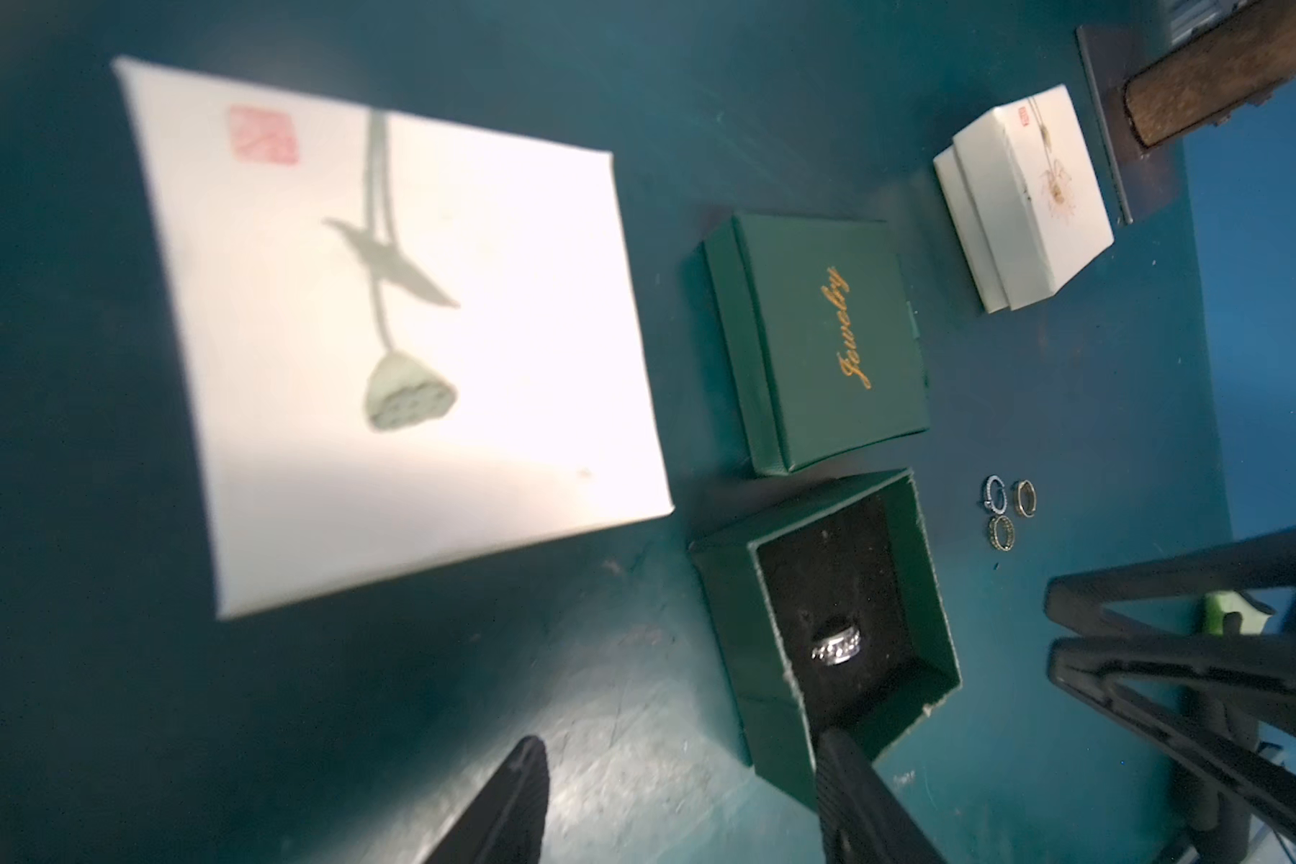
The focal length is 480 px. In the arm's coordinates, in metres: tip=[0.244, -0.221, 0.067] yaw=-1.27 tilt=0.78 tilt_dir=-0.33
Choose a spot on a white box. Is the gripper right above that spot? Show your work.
White box: at (389, 336)
Spot straight below the gripper: (589, 662)
Offset right in the picture ≈ -0.056 m
Offset up in the picture ≈ 0.075 m
Picture right, in the arm's axes = (cos(yaw), sin(yaw)) = (cos(-1.27), sin(-1.27)) = (0.296, -0.955)
Picture up, in the arm's axes = (-sin(yaw), cos(yaw)) = (0.955, 0.296)
Move = offset right × picture right + offset up × picture up = -0.056 × (0.296, -0.955) + 0.075 × (0.955, 0.296) = (0.055, 0.076) m
Goal = tip + move = (0.244, -0.221) + (0.055, 0.076) = (0.299, -0.145) m
Length of the move = √(0.055² + 0.076²) = 0.094 m
Lined up (within 0.02 m)? 0.094 ≥ 0.02, so no
